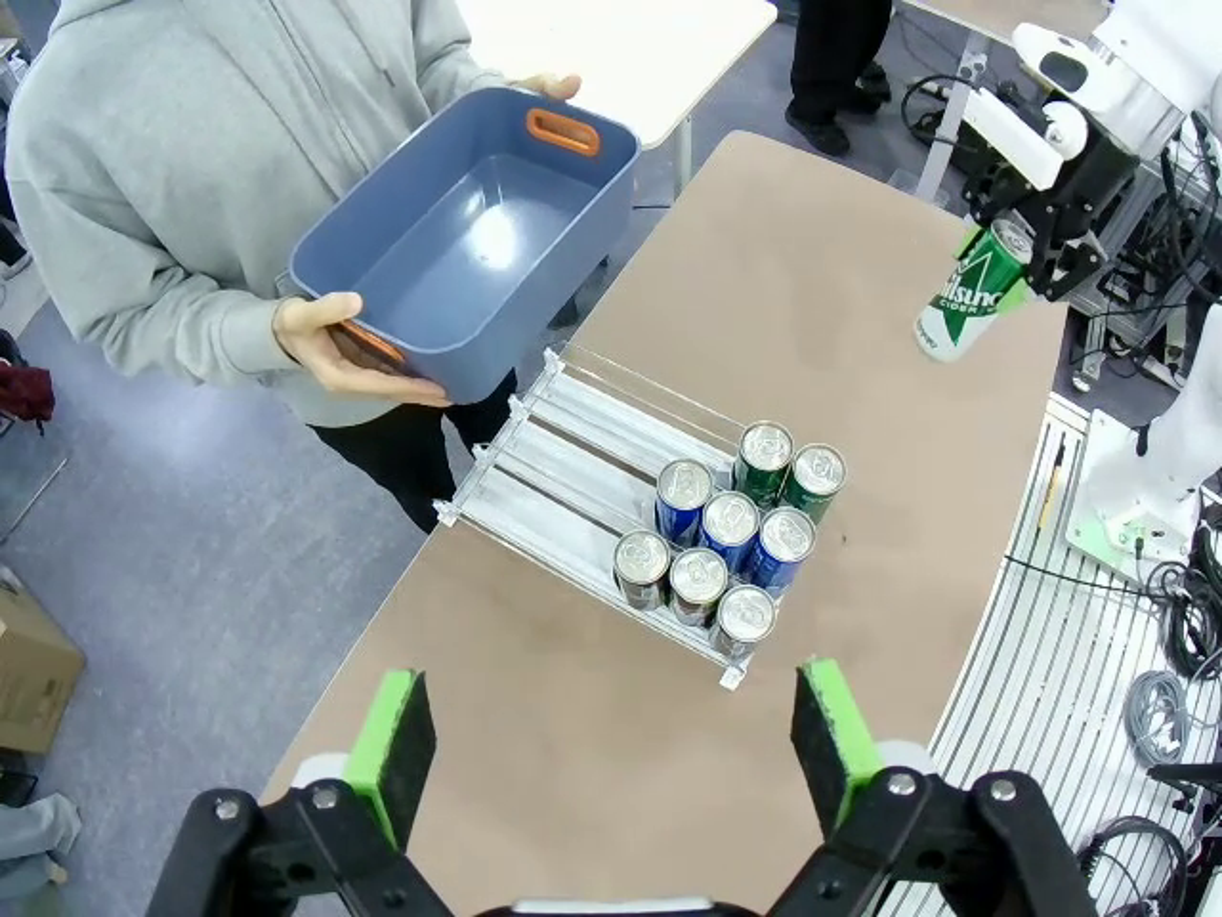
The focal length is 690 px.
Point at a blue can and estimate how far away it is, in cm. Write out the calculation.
Pixel: (684, 482)
Opposite edges: (655, 504), (703, 504)
Size in pixels = 703 - 655 = 48 px
Actual size: about 4.3 cm
Depth = focal length * actual size / size in pixels = 690 * 4.3 / 48 = 61.8 cm
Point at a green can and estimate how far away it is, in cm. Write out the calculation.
Pixel: (816, 472)
Opposite edges: (793, 465), (837, 493)
Size in pixels = sqrt((837 - 793)^2 + (493 - 465)^2) = 52 px
Actual size: about 4.8 cm
Depth = focal length * actual size / size in pixels = 690 * 4.8 / 52 = 63.7 cm
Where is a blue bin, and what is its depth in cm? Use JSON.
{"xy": [472, 234], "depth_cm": 64.2}
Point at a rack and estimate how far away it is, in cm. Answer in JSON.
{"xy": [562, 482], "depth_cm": 77.7}
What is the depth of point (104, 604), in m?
1.664
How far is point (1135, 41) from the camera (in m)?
0.278
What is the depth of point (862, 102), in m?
2.281
